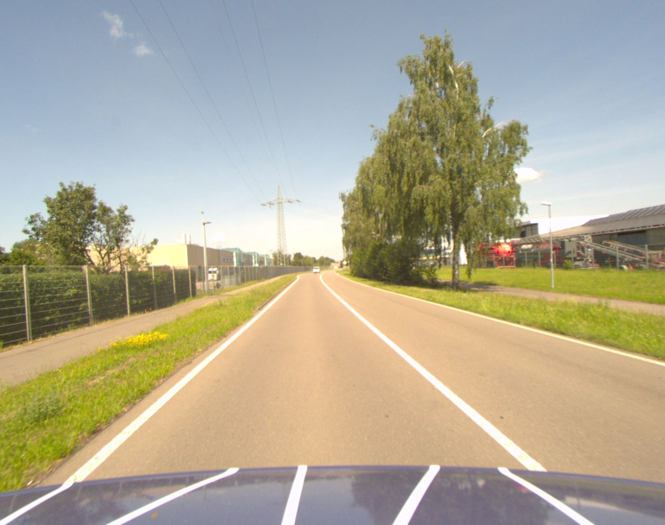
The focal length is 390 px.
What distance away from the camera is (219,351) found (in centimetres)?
802

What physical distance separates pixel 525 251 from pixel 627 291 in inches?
1081

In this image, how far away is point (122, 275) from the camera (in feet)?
45.7

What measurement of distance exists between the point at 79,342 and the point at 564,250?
1579 inches

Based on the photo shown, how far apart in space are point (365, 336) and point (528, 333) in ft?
12.2

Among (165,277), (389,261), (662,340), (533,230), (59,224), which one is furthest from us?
(533,230)

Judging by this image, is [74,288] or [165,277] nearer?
[74,288]

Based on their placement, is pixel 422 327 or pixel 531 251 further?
pixel 531 251

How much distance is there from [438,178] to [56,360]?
19.3 metres

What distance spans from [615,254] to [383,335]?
30367 mm

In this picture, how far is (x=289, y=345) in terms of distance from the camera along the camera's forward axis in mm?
8510

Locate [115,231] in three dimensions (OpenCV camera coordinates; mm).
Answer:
(-8190, -1161, 14110)

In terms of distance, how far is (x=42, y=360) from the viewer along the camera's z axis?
7.70 m

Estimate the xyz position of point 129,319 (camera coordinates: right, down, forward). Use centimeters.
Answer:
(-769, 214, 1409)

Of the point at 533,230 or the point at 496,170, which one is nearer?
the point at 496,170

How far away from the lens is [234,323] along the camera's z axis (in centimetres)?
1108

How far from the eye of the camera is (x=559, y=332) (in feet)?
29.1

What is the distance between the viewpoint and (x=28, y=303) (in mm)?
9758

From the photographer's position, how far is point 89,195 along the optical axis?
50.0 ft

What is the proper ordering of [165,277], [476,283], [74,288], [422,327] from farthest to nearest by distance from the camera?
[476,283] → [165,277] → [74,288] → [422,327]

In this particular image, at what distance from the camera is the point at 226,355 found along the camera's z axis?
7610 mm

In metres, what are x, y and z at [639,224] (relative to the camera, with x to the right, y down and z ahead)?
(26.95, -3.32, 37.01)

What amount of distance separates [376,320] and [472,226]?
38.1ft
